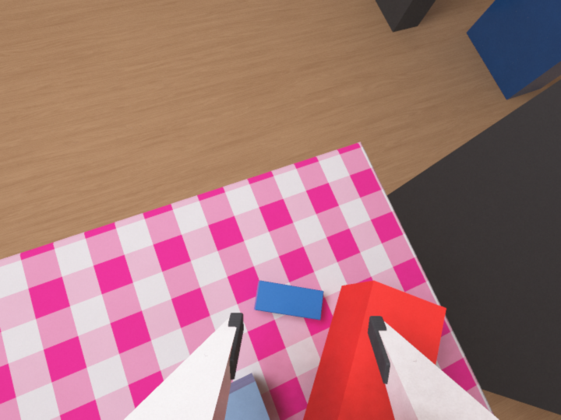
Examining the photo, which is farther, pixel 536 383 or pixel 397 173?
pixel 397 173

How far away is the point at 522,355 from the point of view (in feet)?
2.193

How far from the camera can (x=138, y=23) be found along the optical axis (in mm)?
1161

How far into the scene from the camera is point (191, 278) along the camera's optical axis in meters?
0.264

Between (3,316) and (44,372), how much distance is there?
1.95 inches

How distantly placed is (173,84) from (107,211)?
0.468 meters

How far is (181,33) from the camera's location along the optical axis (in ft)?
3.864

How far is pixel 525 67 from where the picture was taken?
1225 millimetres

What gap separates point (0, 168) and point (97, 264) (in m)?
0.978

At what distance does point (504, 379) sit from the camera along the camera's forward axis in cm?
73.9

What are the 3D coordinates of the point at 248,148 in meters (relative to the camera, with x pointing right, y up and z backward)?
(-0.105, 0.199, -1.101)

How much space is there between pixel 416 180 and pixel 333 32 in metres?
0.795

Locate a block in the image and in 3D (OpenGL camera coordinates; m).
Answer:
(351, 353), at (0.045, -0.090, -0.211)

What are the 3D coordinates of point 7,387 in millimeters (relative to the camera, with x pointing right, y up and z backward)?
(-183, -119, -227)

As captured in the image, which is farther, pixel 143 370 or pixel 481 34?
pixel 481 34

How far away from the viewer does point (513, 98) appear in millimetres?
1343

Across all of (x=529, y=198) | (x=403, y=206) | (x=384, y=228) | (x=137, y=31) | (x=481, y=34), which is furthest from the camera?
(x=481, y=34)

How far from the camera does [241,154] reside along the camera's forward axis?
3.585ft
